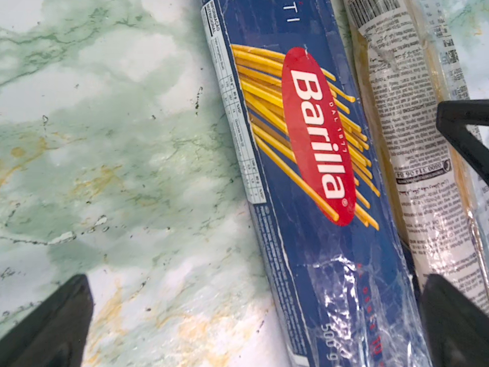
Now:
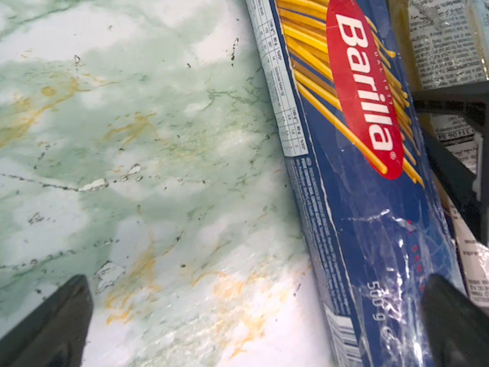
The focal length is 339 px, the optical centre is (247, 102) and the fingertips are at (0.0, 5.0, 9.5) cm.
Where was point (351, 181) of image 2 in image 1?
[305, 229]
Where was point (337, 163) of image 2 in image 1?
[292, 212]
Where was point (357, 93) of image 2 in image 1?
[310, 145]
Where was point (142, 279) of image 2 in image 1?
[108, 325]
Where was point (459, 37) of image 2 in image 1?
[416, 78]
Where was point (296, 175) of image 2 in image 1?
[256, 221]
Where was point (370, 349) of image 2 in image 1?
out of view
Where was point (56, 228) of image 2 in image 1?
[26, 281]
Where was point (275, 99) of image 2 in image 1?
[236, 148]
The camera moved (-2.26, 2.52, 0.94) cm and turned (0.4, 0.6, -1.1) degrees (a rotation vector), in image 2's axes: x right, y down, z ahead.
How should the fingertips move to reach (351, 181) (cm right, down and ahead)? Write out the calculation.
In image 1: (305, 229)
Lens distortion: small
Without the rotation = (305, 229) rotated by (-0.4, -0.6, 1.1) degrees = (299, 233)
Disparity in x = 299 - 351 = -52 px
Pixels from centre = 299 - 247 = 52 px
Depth = (focal length × move right - pixels from centre × move ahead) / disparity = (339 × (-2.26) - 52 × 0.94) / (-52) = (-766.14 - 48.88) / (-52) = -815.02 / (-52) = 15.7 cm
Right of the camera ≈ 4.8 cm
Down from the camera ≈ 3.4 cm
Offset = (right, down, depth) - fingertips = (4.8, 3.4, 15.7) - (0.0, 5.0, 9.5) = (4.8, -1.6, 6.2) cm
Would the fingertips close on that exact spot? no
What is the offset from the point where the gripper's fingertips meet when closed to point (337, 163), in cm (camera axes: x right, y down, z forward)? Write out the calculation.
In image 1: (292, 212)
Lens distortion: small
Without the rotation = (292, 212) rotated by (-0.4, -0.6, 1.1) degrees = (286, 215)
Disparity in y = 215 - 163 = 52 px
Pixels from centre = 215 - 102 = 113 px
Depth = (focal length × move down - pixels from centre × move ahead) / disparity = (339 × 2.52 - 113 × 0.94) / 52 = (854.28 - 106.22) / 52 = 748.06 / 52 = 14.4 cm
Right of the camera ≈ 3.8 cm
Down from the camera ≈ 2.4 cm
Offset = (right, down, depth) - fingertips = (3.8, 2.4, 14.4) - (0.0, 5.0, 9.5) = (3.8, -2.6, 4.9) cm
Would the fingertips close on that exact spot? no
